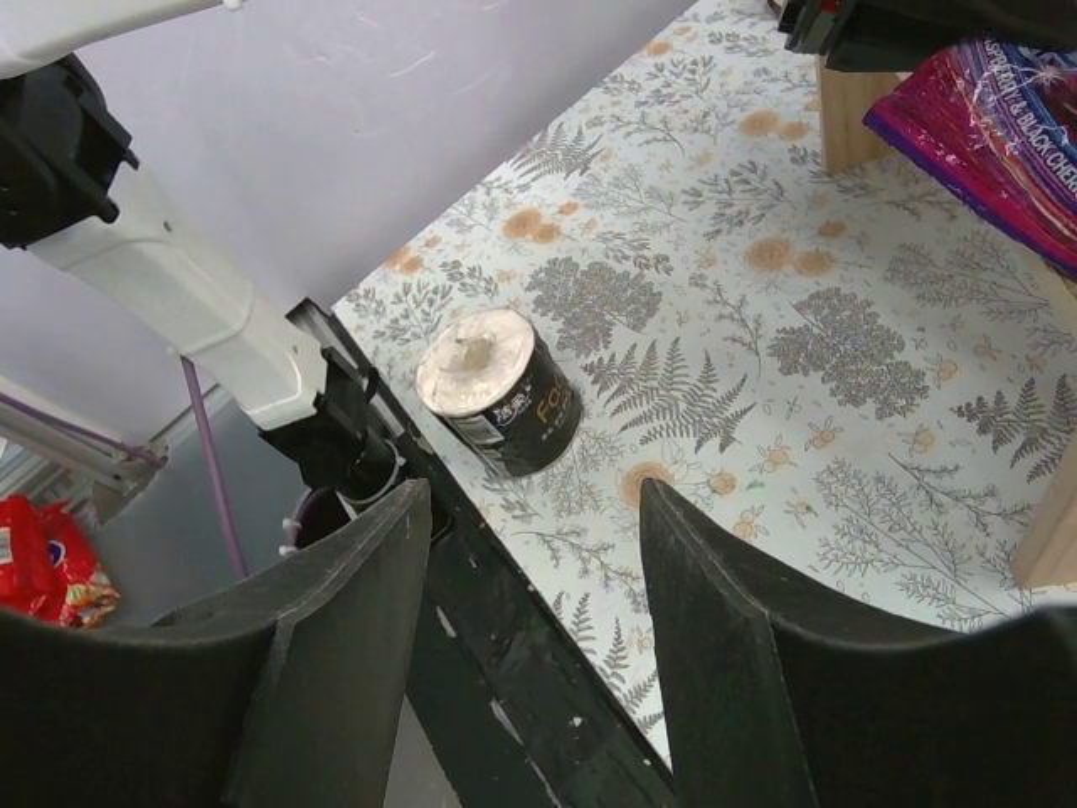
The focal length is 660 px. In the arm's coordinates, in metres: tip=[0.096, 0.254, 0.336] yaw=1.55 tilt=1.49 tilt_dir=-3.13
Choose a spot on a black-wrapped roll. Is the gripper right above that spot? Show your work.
Black-wrapped roll: at (492, 379)
Going straight down, the gripper lands at: (753, 729)
Error right in the picture ≈ -0.130 m
Error up in the picture ≈ 0.224 m
Picture right, in the arm's axes = (cos(yaw), sin(yaw)) = (cos(1.55), sin(1.55)) = (0.021, 1.000)
Picture up, in the arm's axes = (-sin(yaw), cos(yaw)) = (-1.000, 0.021)
Move = error right × picture right + error up × picture up = -0.130 × (0.021, 1.000) + 0.224 × (-1.000, 0.021) = (-0.227, -0.125) m
Goal = tip + move = (0.096, 0.254) + (-0.227, -0.125) = (-0.131, 0.129) m
Length of the move = √((-0.227)² + (-0.125)²) = 0.259 m
Lined up (within 0.02 m)? 0.259 ≥ 0.02, so no
